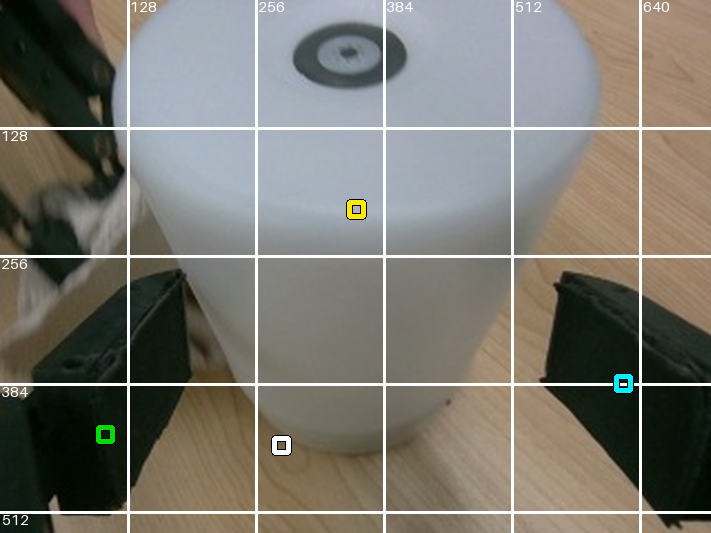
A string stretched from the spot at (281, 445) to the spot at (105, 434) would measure 105 mm.
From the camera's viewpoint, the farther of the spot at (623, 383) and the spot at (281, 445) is the spot at (281, 445).
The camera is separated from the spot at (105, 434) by 64 mm.
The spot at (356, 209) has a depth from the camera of 62 mm.
